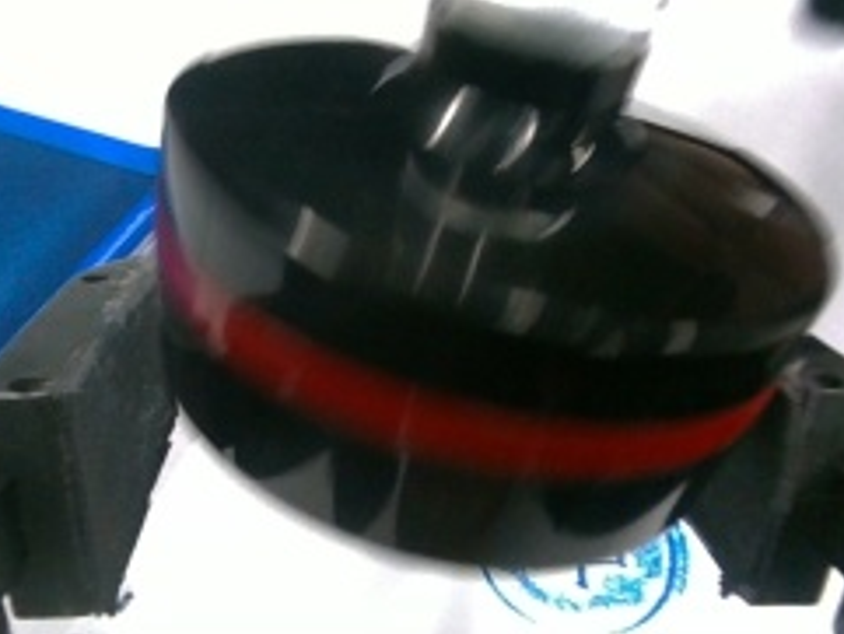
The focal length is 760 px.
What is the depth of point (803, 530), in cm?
7.8
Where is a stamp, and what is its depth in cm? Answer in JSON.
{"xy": [614, 593], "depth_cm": 14.3}
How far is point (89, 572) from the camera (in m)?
0.074
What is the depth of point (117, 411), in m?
0.078
